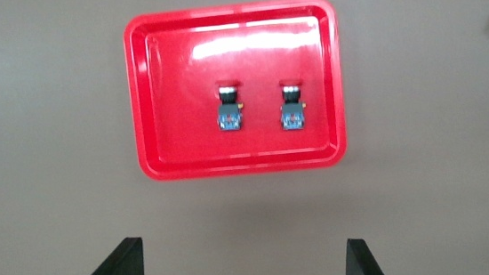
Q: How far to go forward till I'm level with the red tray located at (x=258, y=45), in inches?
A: About 15.9 in.
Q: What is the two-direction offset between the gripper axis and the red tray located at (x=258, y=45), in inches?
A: 0.2 in left, 5.5 in up.
